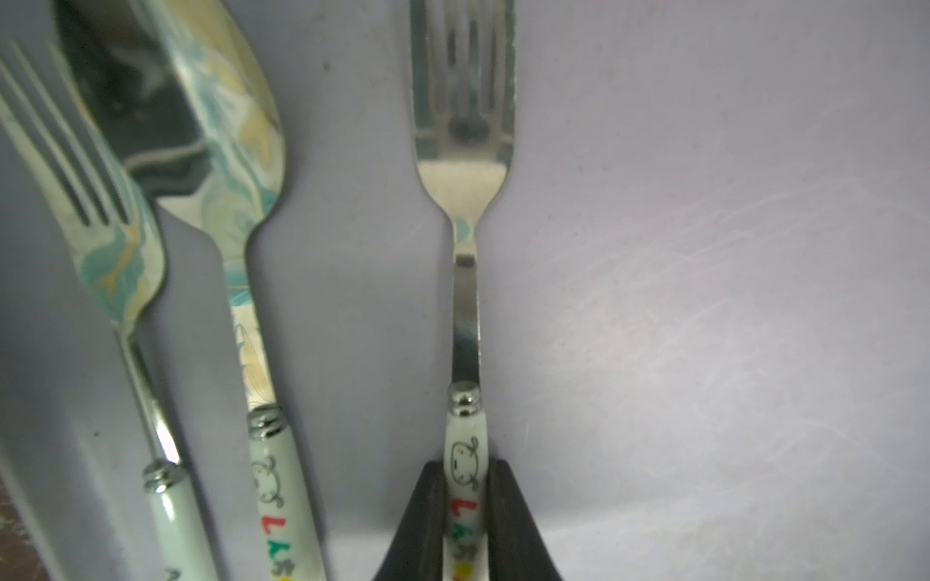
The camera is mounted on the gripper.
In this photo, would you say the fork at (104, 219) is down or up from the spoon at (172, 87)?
down
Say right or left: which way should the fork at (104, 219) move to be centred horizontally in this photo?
right
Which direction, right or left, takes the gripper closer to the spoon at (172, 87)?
left
